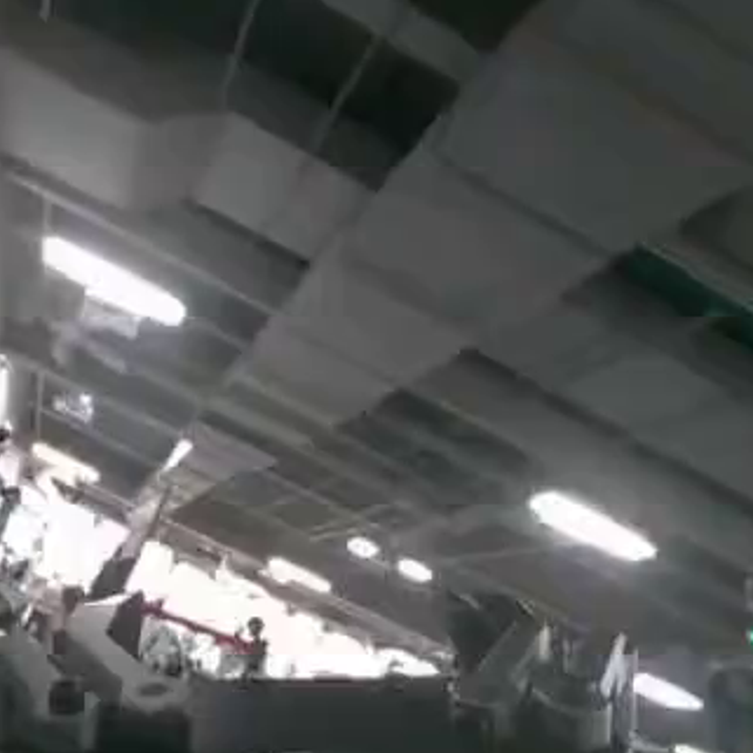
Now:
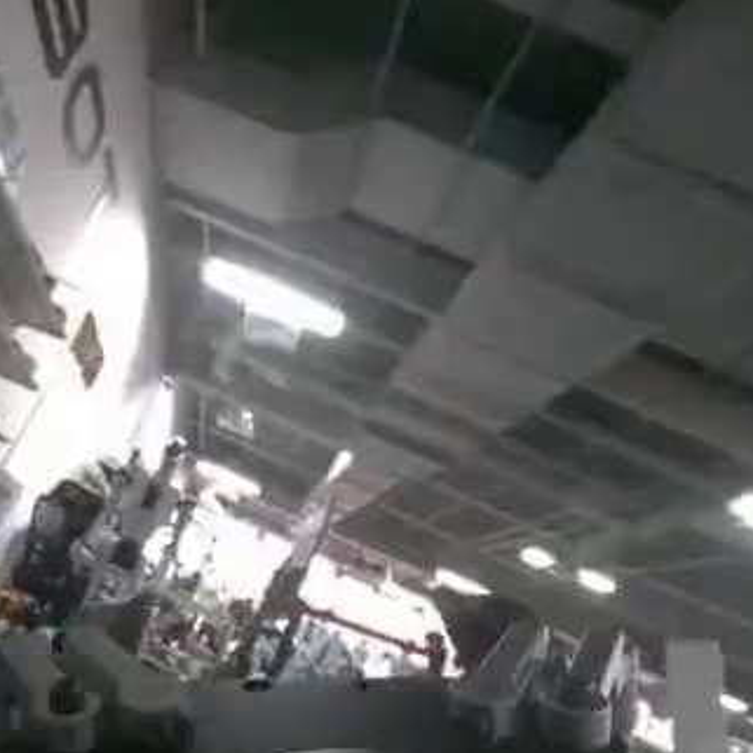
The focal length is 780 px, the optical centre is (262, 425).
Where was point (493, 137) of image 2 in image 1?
[335, 144]
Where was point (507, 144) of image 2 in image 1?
[347, 151]
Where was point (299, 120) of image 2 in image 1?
[144, 104]
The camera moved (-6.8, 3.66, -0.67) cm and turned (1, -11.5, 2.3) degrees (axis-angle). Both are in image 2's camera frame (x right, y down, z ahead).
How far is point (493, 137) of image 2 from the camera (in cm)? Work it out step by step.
Match in image 1: (335, 144)
Lens distortion: small
With the camera's turn undone = (335, 144) rotated by (-1, 11.5, -2.3) degrees = (485, 143)
Shift in x = 485 - 493 = -8 px, too small to triangulate
Depth ≈ 468.2 cm
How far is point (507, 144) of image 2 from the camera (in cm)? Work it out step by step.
Match in image 1: (347, 151)
Lens distortion: small
With the camera's turn undone = (347, 151) rotated by (-1, 11.5, -2.3) degrees = (499, 149)
Shift in x = 499 - 507 = -8 px, too small to triangulate
Depth ≈ 466.3 cm
